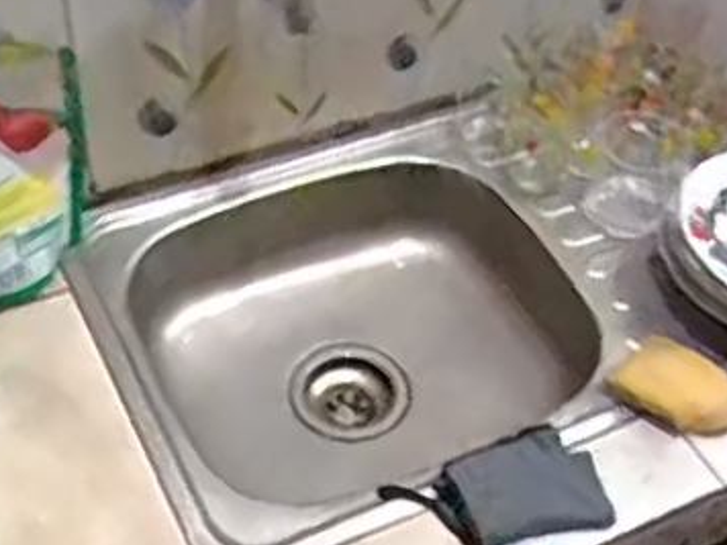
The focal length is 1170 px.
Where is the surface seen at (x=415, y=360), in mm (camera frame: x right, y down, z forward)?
(49, 84, 1114)

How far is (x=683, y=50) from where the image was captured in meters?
1.157

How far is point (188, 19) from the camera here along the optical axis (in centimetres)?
97.2

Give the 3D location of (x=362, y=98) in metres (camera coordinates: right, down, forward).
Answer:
(-0.001, -0.164, 1.119)

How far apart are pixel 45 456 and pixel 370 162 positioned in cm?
43.9

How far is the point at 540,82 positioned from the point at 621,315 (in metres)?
0.249

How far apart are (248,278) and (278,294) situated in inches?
1.33

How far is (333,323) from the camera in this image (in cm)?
113.2

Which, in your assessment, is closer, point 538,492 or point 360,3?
point 538,492

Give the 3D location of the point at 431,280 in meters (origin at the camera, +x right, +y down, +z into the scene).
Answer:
(0.066, 0.008, 1.142)

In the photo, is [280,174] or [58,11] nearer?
[58,11]

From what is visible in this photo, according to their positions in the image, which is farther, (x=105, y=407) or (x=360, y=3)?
(x=360, y=3)

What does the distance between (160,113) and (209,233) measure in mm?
152

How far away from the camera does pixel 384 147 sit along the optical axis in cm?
114.6

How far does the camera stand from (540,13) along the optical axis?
1.131 metres

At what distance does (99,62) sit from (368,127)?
288mm

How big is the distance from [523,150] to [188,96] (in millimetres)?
328

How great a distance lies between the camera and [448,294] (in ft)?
3.734

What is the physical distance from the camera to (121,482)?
877 millimetres

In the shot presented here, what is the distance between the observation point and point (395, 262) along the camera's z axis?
115.2 cm

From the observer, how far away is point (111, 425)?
2.966 ft
